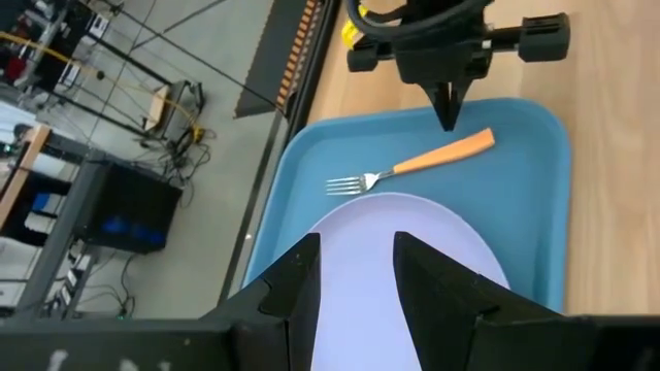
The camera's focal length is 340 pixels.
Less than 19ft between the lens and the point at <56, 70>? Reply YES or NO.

YES

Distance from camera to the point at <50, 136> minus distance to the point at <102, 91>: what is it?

-3.0ft

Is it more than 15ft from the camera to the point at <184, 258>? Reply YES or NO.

NO

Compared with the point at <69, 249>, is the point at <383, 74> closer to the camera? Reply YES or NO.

YES

